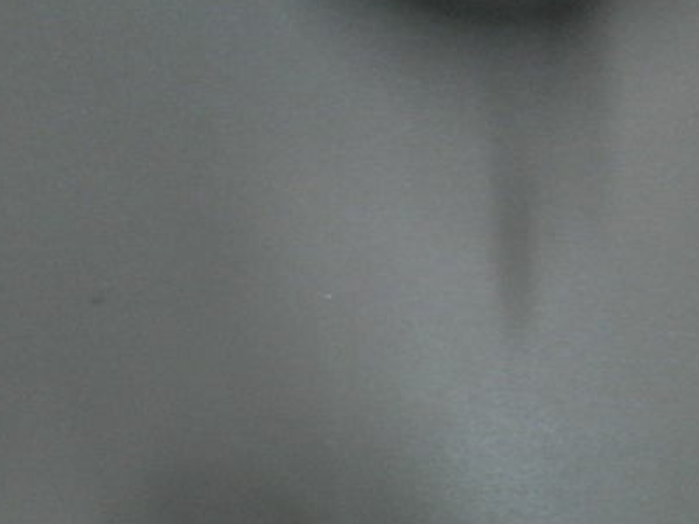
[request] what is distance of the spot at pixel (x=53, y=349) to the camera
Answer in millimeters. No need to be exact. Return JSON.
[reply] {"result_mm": 238}
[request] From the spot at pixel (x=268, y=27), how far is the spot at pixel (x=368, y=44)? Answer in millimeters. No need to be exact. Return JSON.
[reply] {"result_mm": 27}
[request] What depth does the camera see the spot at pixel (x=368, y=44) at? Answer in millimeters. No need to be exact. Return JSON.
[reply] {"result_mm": 221}
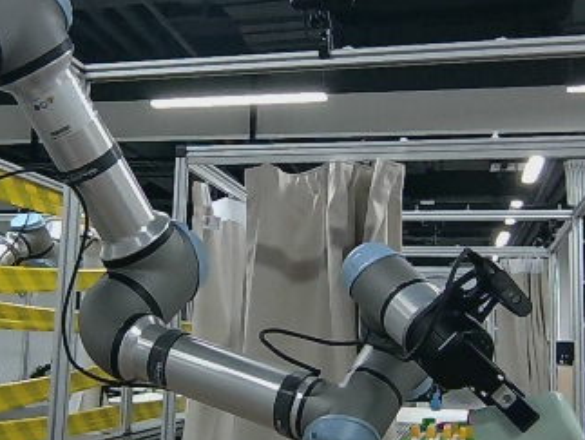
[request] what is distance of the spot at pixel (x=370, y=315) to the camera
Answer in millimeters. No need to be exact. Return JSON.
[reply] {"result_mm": 951}
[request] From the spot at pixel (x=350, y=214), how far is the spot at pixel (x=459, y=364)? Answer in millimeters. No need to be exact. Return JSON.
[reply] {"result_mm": 1315}
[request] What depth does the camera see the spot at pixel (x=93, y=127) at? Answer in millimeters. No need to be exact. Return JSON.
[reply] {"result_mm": 1182}
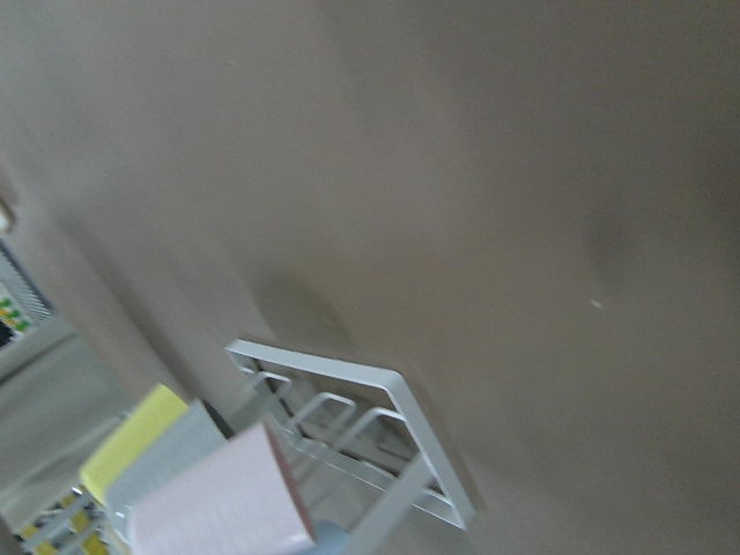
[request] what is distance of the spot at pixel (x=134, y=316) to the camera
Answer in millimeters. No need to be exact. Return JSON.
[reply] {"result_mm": 760}
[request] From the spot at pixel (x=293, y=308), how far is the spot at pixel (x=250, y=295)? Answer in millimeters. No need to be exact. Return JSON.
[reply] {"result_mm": 57}
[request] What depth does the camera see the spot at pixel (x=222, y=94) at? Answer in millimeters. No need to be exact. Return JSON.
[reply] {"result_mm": 275}
